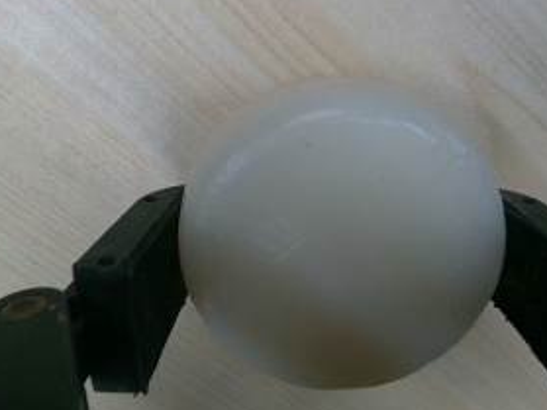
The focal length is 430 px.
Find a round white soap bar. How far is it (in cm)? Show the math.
Pixel: (342, 228)
Edges: (181, 234), (504, 234)
Size in the image = 504 - 181 = 323 px
True size ≈ 6.1 cm
Distance = focal length · true size / size in the image = 430 · 6.1 / 323 = 8.1 cm
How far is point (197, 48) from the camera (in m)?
0.10
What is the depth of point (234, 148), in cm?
7.4
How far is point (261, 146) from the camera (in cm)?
7.2
